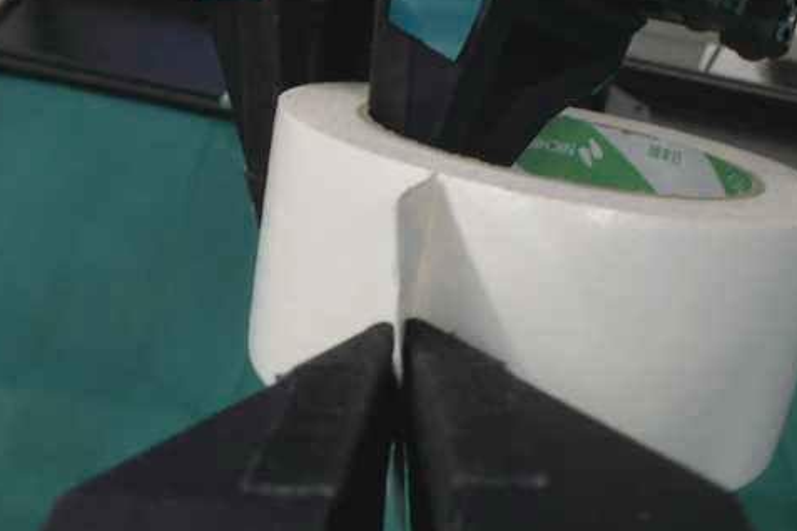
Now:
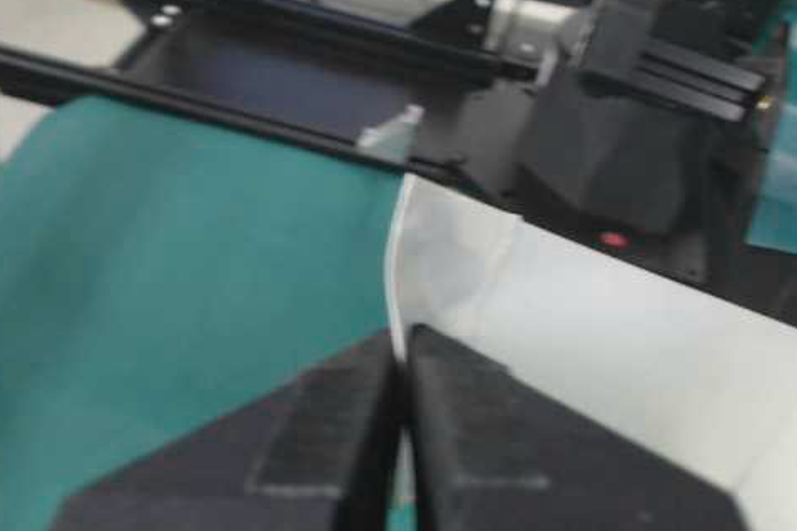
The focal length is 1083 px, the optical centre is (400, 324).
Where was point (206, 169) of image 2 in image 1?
[67, 131]
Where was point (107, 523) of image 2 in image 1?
on the gripper
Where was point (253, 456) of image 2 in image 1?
on the gripper
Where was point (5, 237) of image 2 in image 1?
out of view
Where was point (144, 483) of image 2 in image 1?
on the gripper
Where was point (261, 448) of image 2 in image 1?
on the gripper
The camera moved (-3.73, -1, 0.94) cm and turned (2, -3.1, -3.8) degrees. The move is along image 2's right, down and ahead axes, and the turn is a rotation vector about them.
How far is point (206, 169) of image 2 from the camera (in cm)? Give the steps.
Same point in image 1: (67, 131)
Lens distortion: small
With the camera's turn undone = (67, 131) rotated by (-2, 3.1, 3.8) degrees = (144, 153)
Parallax in x = 144 − 206 = -62 px
Pixels from centre = 144 − 400 = -256 px
Depth = (focal length × move right − pixels from centre × move ahead) ÷ parallax = (1083 × (-3.73) − (-256) × 0.94) ÷ (-62) = (-4039.59 − (-240.64)) ÷ (-62) = -3798.95 ÷ (-62) = 61.3 cm
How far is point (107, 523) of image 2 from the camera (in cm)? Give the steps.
Same point in image 1: it moves with the camera, so can't triangulate
Depth ≈ 7.5 cm
